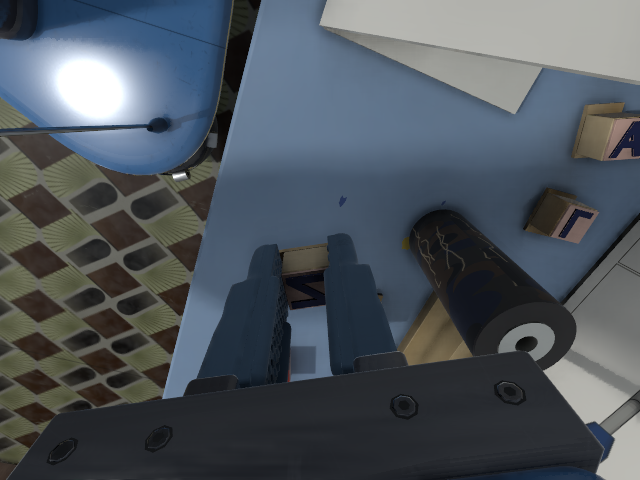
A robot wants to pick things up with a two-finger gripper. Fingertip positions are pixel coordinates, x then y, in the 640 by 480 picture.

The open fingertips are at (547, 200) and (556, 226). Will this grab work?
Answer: No

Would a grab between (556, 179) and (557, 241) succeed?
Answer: Yes

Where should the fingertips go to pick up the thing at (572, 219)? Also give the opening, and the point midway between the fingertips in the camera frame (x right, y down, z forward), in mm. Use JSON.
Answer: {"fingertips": [[540, 183], [562, 241]], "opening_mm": 47, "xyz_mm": [147, -17, 210]}

